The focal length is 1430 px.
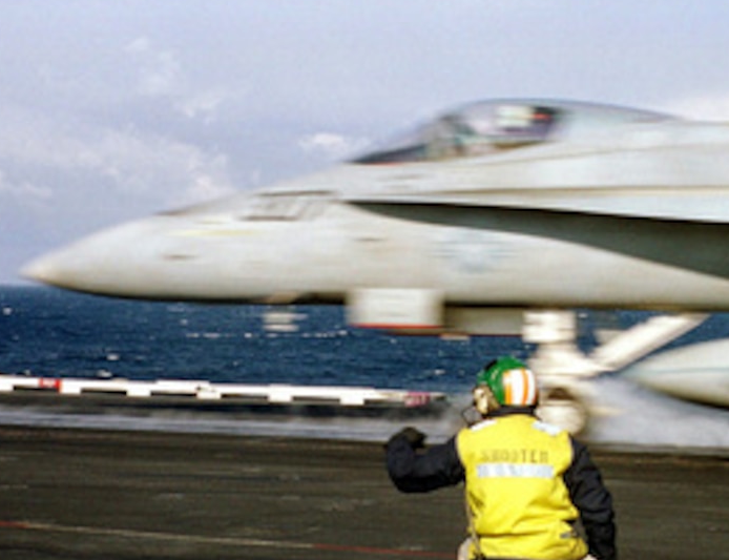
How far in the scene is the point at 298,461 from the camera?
1725cm

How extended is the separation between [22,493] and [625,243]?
766 cm

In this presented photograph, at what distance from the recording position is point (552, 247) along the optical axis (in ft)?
56.3

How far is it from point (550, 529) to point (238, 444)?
13293 mm

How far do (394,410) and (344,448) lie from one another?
29.2 feet

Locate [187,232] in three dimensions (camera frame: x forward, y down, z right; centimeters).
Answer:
(1773, -58, -218)

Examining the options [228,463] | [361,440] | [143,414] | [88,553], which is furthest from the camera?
[143,414]

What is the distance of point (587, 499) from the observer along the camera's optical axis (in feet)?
22.4

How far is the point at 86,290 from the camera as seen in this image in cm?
1795

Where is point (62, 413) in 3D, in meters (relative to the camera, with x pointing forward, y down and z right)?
(26.30, 2.44, -5.51)

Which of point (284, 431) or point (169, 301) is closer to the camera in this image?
point (169, 301)

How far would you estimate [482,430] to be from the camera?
6928 mm

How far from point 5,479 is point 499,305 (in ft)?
21.0

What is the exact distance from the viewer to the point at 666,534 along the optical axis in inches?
445

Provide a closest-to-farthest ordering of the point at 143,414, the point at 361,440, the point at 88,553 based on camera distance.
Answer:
1. the point at 88,553
2. the point at 361,440
3. the point at 143,414

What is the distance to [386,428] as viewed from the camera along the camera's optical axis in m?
23.8

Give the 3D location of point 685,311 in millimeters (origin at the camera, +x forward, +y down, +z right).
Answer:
(17751, 393, 4007)

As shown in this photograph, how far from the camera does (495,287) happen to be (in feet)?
57.3

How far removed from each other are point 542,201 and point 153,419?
1085 centimetres

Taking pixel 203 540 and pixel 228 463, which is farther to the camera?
pixel 228 463

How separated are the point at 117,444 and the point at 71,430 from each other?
3058mm

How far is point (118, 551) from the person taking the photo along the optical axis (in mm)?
10112
